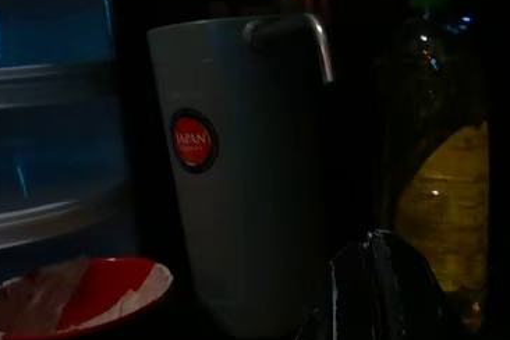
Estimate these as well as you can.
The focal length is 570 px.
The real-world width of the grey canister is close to 11.7 cm.
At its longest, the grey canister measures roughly 24.3 cm.
